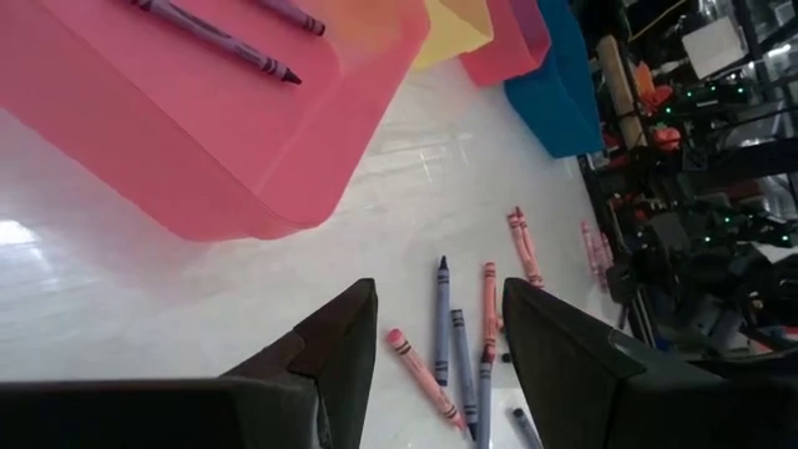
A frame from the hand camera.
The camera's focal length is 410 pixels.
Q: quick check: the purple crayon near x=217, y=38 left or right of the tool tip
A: left
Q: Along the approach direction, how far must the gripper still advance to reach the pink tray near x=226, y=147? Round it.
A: 9 cm
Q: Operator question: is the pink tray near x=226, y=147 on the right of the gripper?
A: no
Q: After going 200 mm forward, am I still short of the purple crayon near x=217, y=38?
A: no
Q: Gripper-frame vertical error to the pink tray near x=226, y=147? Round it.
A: up 3 cm
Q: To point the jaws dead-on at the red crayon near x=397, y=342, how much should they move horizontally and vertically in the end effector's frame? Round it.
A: left 1 cm / down 9 cm
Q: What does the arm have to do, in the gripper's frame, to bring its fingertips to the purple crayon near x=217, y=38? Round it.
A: left 10 cm / up 8 cm / forward 12 cm
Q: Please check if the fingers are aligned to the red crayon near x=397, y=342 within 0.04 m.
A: no
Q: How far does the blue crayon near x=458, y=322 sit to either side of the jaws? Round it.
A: right 3 cm
